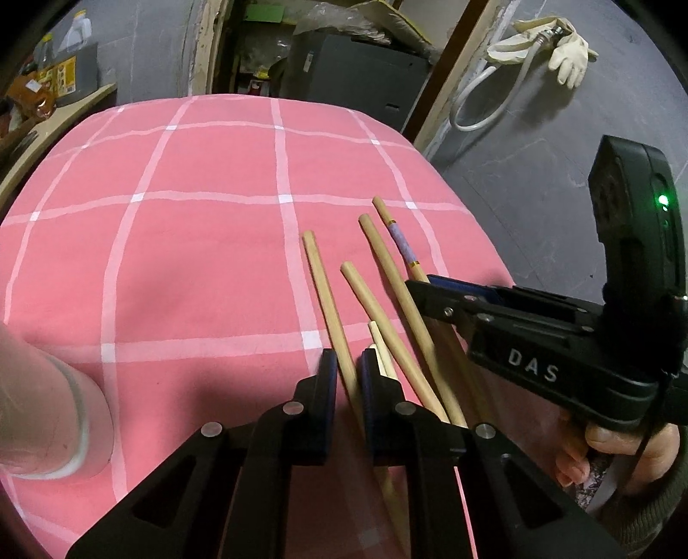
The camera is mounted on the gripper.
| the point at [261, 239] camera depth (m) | 0.149 |
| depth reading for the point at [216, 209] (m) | 0.149 |
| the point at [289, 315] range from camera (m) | 0.131 |
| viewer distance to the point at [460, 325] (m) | 0.120 |
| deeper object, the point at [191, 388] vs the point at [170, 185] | point at [170, 185] |
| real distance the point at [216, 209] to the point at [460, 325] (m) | 0.156 |
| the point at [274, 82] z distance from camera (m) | 1.169 |
